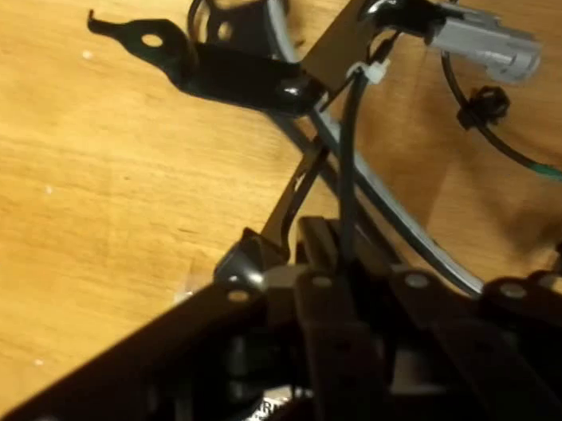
What's the extra depth of the point at (214, 107) beyond the point at (524, 1), in centimetres? Roughly is fine. Reply in plain English.
=> Measured from the camera, the point at (214, 107) sits behind the point at (524, 1) by 4 cm.
What's the distance from my viewpoint to the point at (486, 197), in centimetres? Roughly is fine. Reply in plain English.
=> The distance from the camera to the point at (486, 197) is 31 cm.
Depth of the point at (167, 88) from the viewer, in centimetres? Roughly is fine. Reply in plain English.
=> As far as I can tell, the point at (167, 88) is 33 cm from the camera.
Does the point at (2, 48) fall at a range of less than 10 cm from the camera?
=> no
The point at (58, 128) — depth, in centimetres? Roughly is fine. Reply in plain English.
=> As far as I can tell, the point at (58, 128) is 36 cm from the camera.
I need to know if the point at (394, 145) is closer than 80 cm to the camera.
=> yes
Determine the distance from the point at (167, 88) to the point at (524, 1). I need it in centimetres. Roughly is fine. Reply in plain English.
=> Measured point to point, the point at (167, 88) and the point at (524, 1) are 19 cm apart.
Measure how far the point at (2, 48) and the point at (394, 145) are from each other. I need it in centimetres. Roughly is fine. Reply in plain English.
=> The point at (2, 48) and the point at (394, 145) sit about 24 cm from each other.
